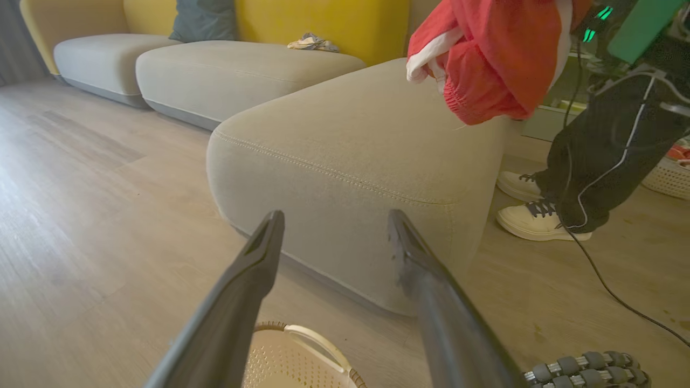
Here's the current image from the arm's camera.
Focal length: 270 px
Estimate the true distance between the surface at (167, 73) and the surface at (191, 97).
171 mm.

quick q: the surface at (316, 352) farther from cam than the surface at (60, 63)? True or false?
False.

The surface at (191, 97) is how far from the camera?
1182 mm.

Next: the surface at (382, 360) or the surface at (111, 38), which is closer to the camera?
The surface at (382, 360).

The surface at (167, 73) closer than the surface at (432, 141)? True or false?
False.

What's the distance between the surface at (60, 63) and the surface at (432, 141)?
2687 mm.

